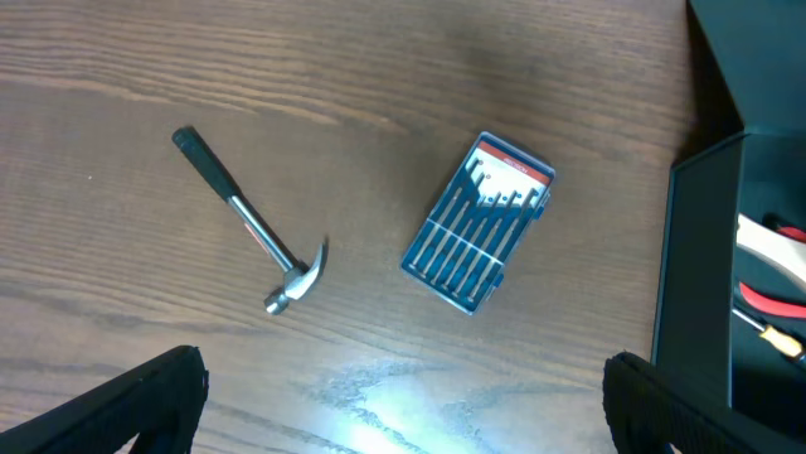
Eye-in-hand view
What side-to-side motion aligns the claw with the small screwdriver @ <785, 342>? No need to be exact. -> right: 27 cm
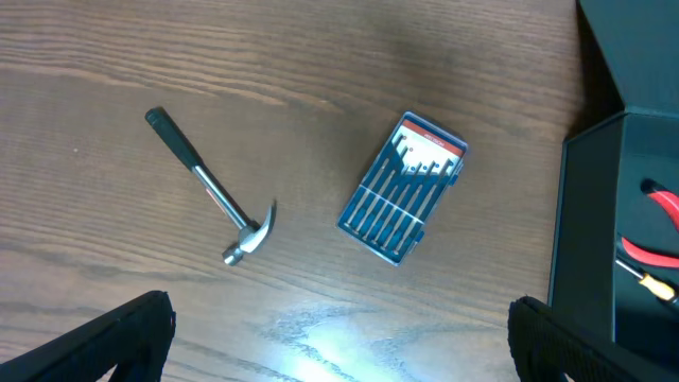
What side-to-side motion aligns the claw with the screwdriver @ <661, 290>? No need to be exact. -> right: 27 cm
